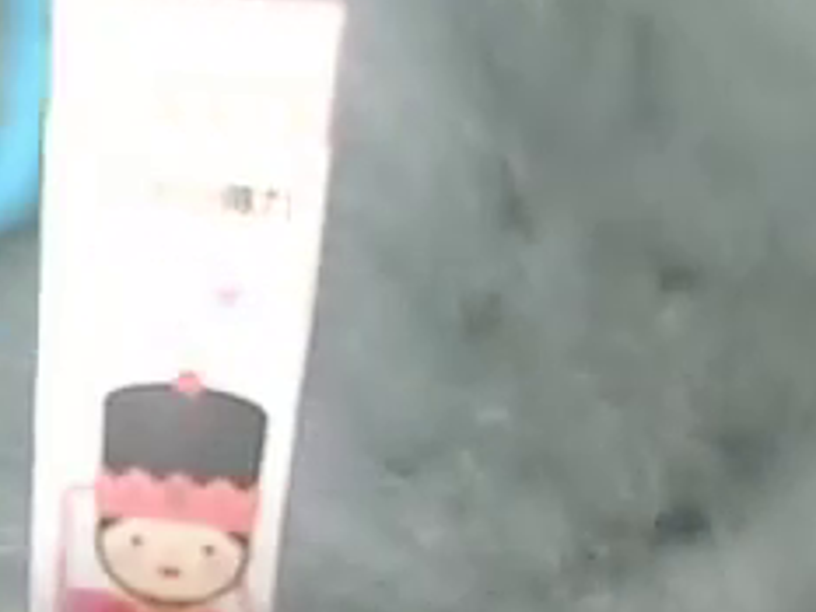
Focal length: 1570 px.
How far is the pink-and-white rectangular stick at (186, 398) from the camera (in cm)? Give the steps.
Physical size ≈ 1.9 cm
Opposite edges: (35, 385), (296, 408)
Size in the image = √((296 - 35)² + (408 - 385)²) = 262 px
Depth = focal length · physical size / size in the image = 1570 · 1.9 / 262 = 11.4 cm
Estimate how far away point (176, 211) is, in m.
0.107
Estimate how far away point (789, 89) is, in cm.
19.8
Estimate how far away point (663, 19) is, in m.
0.196
